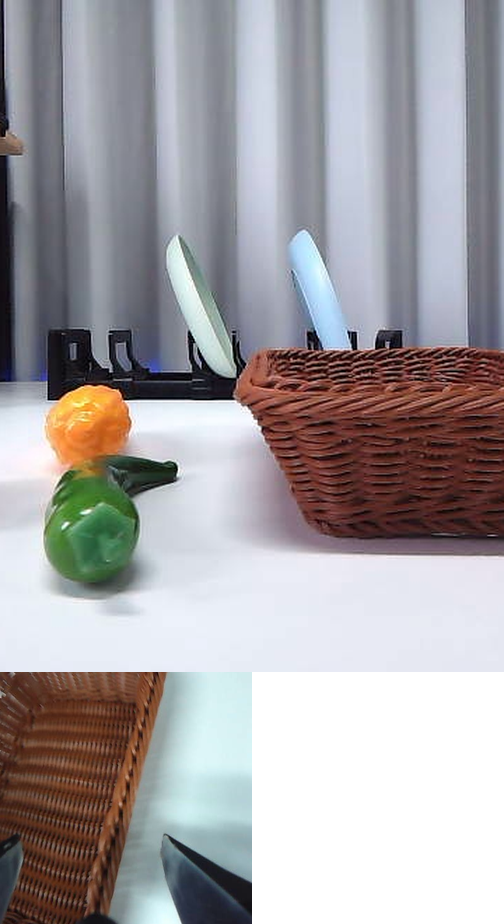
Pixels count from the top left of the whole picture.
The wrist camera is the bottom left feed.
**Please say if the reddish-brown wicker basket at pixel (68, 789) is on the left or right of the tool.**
Left

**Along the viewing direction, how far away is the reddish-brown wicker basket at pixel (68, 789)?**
28.3 centimeters

